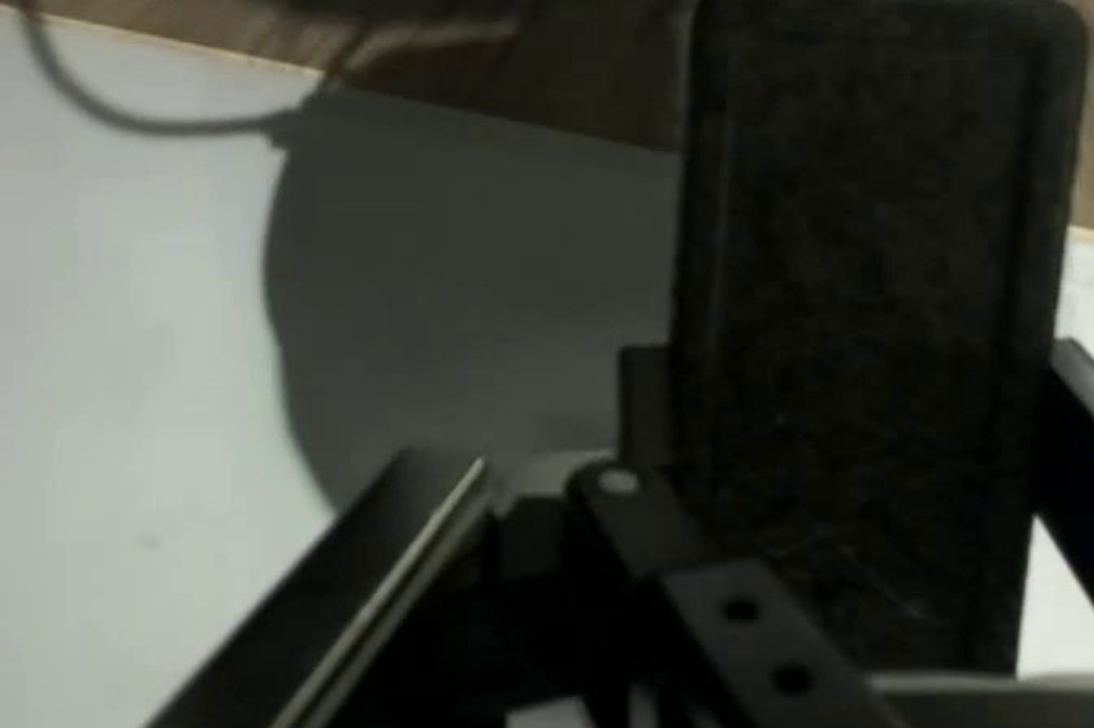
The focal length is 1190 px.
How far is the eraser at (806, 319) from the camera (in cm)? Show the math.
Actual size ≈ 5.1 cm
Edges: (672, 307), (1053, 341)
Size in pixels = sqrt((1053 - 672)^2 + (341 - 307)^2) = 383 px
Depth = focal length * actual size / size in pixels = 1190 * 5.1 / 383 = 15.8 cm
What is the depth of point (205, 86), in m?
0.561
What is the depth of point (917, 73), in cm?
15.8
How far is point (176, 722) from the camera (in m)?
0.088
